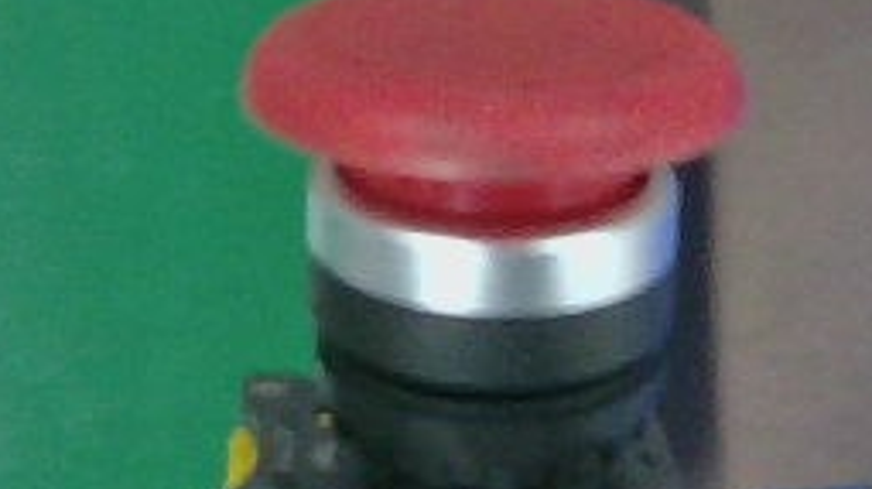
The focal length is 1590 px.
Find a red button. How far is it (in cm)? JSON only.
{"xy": [480, 104], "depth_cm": 12.8}
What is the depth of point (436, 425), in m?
0.13
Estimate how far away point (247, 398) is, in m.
0.15
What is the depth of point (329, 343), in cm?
14.0
